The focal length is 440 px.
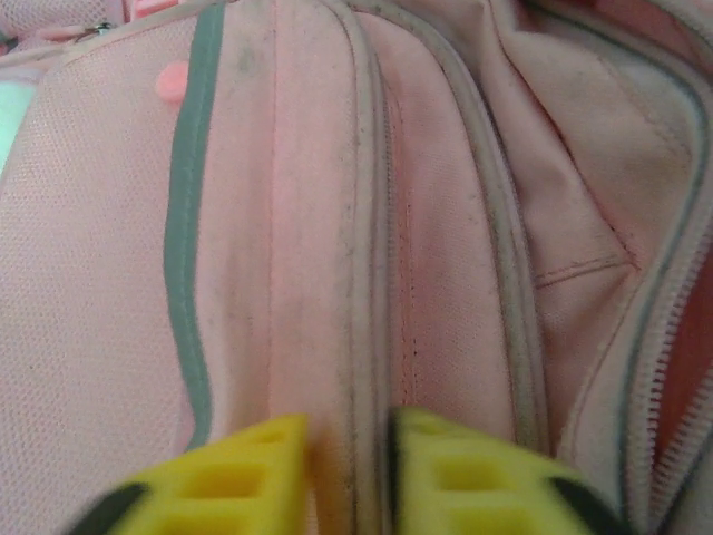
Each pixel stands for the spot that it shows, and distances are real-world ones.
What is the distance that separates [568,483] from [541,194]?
0.079m

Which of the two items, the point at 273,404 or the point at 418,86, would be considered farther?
the point at 418,86

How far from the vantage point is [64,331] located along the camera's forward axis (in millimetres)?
129

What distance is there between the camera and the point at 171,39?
15.3 centimetres

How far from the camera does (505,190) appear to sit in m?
0.119

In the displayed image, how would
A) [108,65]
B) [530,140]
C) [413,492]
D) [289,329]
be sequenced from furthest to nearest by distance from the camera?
[108,65], [530,140], [289,329], [413,492]

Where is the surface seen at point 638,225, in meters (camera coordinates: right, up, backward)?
(0.071, 0.011, -0.106)

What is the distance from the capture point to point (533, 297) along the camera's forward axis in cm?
10.8

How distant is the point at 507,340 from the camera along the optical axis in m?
0.105

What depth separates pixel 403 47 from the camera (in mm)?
134

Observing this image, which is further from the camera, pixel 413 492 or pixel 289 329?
pixel 289 329

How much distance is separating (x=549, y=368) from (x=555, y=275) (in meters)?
0.023

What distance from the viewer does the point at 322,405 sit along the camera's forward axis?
88 millimetres

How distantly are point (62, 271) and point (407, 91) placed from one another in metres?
0.118

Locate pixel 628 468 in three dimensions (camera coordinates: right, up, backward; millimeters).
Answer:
(47, -34, -73)

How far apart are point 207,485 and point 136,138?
0.114 m

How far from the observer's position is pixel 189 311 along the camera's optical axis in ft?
0.369

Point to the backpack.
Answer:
[279, 223]
